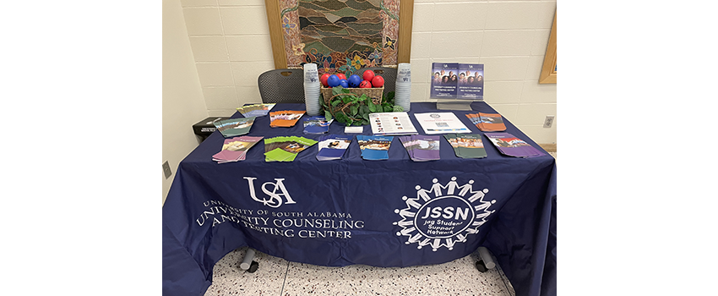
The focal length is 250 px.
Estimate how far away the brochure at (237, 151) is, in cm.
105.3
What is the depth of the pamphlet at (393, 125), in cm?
128.1
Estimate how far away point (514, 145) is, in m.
1.04
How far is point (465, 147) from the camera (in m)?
1.06
